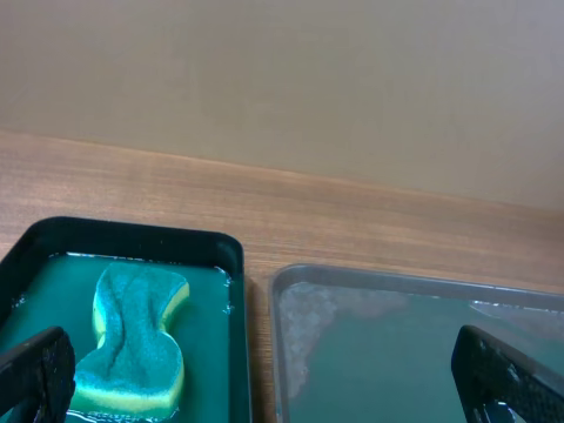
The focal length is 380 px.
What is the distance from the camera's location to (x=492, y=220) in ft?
2.053

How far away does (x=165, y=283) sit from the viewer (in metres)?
0.301

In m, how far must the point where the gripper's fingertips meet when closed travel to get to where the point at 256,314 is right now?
0.253

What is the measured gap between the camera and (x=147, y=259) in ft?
1.184

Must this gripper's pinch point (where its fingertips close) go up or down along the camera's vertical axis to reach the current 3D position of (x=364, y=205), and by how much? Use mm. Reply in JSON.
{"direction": "up", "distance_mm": 44}

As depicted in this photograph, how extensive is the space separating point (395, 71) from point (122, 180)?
415mm

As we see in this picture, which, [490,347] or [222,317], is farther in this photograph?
[222,317]

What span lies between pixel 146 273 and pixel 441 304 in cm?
29.6

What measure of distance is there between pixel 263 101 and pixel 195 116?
10.5 centimetres

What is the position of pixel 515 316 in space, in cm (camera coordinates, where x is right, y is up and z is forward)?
(24.6, -11.1, 41.2)

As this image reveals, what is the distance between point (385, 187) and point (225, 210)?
303mm

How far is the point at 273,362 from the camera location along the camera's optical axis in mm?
292

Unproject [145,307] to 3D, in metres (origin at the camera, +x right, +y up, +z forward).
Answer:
(-0.101, -0.071, 0.277)

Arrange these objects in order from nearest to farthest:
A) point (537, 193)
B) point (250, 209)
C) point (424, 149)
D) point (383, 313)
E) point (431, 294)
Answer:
point (383, 313)
point (431, 294)
point (250, 209)
point (424, 149)
point (537, 193)

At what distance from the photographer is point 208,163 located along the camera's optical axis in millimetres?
595

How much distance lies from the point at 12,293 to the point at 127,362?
125 mm

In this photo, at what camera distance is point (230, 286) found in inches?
13.94

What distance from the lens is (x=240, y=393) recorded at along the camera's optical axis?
0.254m

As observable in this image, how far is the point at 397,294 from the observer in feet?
1.321

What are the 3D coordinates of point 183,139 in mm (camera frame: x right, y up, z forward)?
(-153, 113, 589)

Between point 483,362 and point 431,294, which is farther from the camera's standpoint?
point 431,294

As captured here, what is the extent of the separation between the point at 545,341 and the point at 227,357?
32.0 cm

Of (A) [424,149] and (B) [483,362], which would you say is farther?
(A) [424,149]

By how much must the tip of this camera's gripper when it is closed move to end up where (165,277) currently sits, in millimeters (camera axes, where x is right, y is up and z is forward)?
(-90, -20, 210)

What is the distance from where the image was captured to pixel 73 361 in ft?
0.310

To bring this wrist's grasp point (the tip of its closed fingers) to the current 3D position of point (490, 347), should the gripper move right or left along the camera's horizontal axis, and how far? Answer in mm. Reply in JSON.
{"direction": "right", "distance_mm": 50}

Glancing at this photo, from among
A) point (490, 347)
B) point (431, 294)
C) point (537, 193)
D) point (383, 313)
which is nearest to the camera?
point (490, 347)
